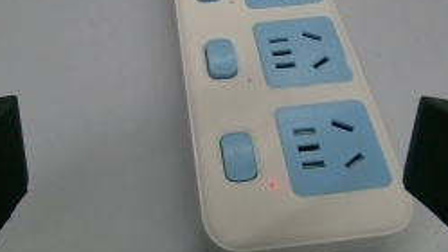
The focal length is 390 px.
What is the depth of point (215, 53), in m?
0.16
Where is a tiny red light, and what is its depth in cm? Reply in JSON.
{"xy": [272, 184], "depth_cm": 13.3}
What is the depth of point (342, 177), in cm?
13.2
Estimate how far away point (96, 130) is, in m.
0.18
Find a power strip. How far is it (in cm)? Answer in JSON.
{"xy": [283, 96], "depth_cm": 14.9}
